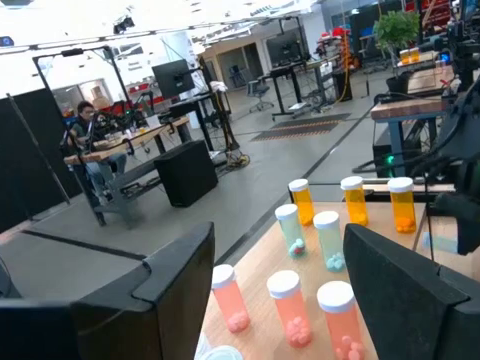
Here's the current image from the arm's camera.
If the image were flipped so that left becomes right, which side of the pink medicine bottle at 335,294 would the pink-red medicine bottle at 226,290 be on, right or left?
right
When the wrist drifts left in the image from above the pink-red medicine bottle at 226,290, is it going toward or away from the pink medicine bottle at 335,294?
away from
